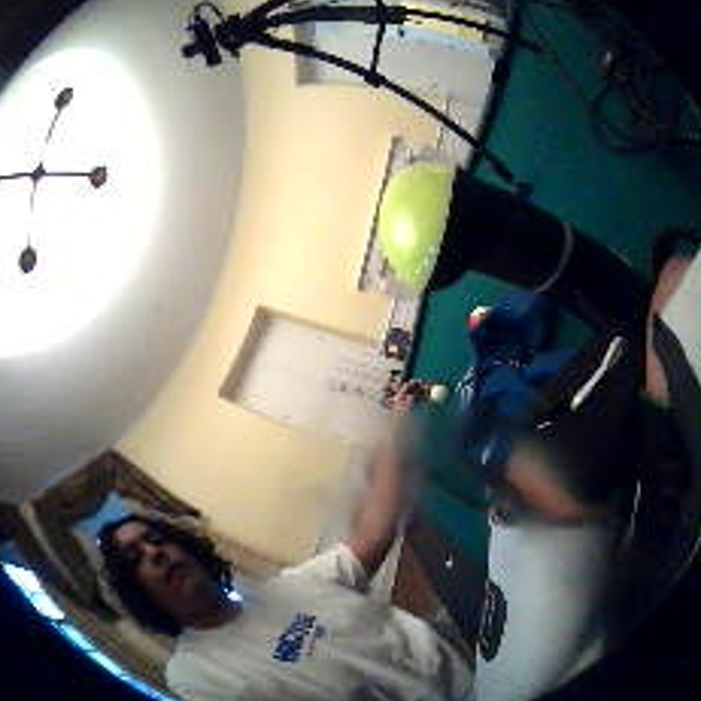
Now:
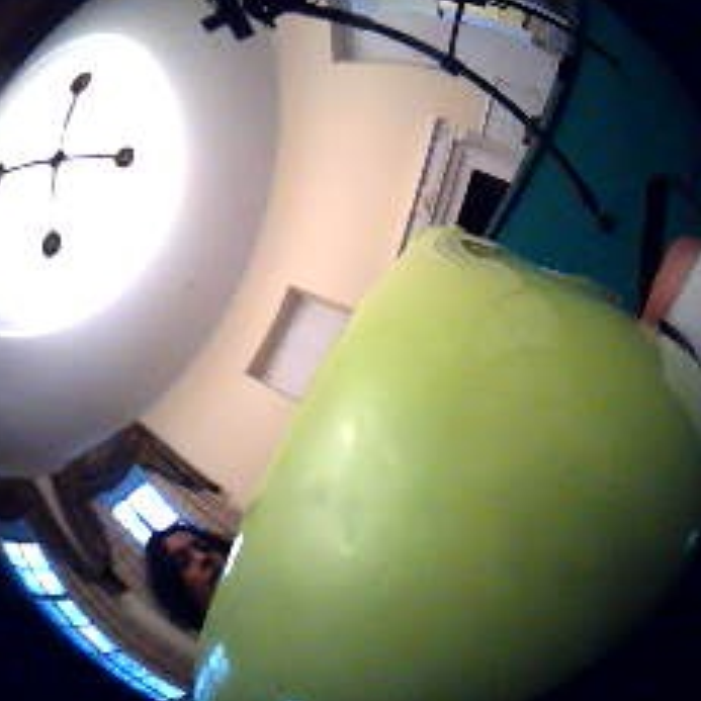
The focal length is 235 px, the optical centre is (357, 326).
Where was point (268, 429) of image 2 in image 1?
[246, 451]
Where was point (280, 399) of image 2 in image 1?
[259, 421]
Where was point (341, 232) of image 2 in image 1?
[308, 251]
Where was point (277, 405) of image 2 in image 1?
[256, 427]
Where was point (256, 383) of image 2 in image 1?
[232, 406]
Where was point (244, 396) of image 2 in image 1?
[220, 419]
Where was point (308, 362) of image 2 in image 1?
[281, 381]
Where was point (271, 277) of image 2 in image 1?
[240, 299]
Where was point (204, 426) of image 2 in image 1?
[180, 452]
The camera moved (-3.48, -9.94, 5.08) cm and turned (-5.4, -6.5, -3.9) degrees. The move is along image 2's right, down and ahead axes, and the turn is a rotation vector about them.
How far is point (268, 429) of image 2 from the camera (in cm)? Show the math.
Same point in image 1: (246, 451)
Lens distortion: too large to triangulate
Depth by eye: about 250.8 cm
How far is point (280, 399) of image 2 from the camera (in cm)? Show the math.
Same point in image 1: (259, 421)
Lens distortion: too large to triangulate
Depth by eye: about 276.2 cm
